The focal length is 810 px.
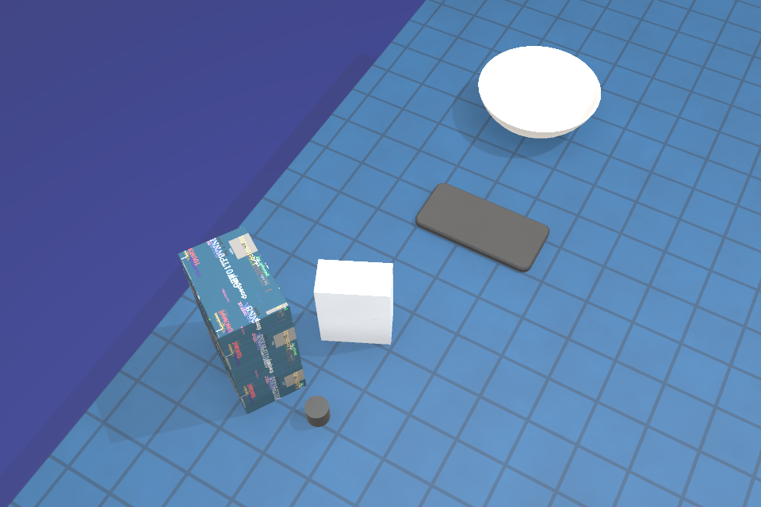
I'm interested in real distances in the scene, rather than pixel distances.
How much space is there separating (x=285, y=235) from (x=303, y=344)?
141mm

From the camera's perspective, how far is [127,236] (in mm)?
1688

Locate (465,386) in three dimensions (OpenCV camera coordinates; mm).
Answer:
(85, 133, 805)

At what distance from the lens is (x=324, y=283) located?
2.503 ft

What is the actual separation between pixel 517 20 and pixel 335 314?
552 millimetres

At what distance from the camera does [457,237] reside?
89.9 cm

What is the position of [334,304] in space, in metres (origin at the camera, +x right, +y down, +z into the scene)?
(-0.044, 0.049, 0.774)

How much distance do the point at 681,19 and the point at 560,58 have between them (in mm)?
223

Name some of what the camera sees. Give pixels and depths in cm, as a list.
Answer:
- box [245, 318]: 67.3 cm

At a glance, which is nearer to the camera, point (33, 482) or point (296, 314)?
point (33, 482)

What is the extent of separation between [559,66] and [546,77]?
0.068 ft

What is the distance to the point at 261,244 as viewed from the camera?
908mm

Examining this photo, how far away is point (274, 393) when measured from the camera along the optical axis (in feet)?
2.581

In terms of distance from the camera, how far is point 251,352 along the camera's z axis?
70.7 centimetres

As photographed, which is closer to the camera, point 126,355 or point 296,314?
point 296,314

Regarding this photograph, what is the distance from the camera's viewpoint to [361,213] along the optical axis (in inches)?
36.63

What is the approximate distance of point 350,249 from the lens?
902mm

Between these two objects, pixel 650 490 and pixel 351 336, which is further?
pixel 351 336
